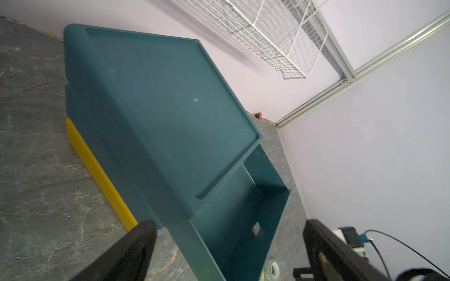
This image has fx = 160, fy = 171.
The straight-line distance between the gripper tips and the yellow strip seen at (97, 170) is 248mm.
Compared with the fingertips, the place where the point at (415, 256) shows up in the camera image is lower.
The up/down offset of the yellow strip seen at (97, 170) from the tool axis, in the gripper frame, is 63mm down.
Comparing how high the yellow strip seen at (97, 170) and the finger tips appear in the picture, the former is higher.
